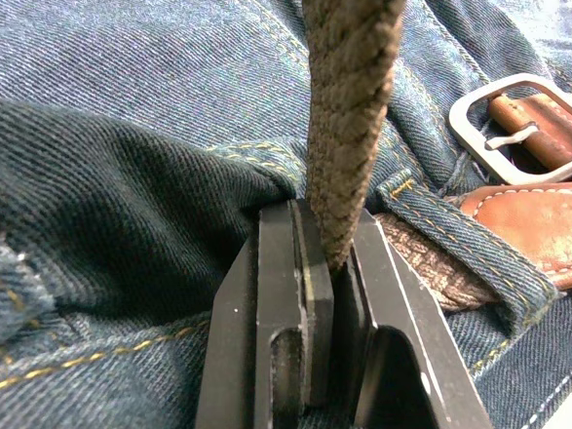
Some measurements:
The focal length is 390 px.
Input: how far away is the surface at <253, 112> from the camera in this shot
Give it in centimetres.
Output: Roughly 11.4 centimetres.
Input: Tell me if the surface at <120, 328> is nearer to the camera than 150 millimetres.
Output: Yep.
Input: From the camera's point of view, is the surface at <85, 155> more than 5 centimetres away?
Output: Yep.
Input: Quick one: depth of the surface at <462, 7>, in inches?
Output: Roughly 6.4 inches.
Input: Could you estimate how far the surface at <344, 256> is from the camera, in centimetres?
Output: 6.7 centimetres or so.
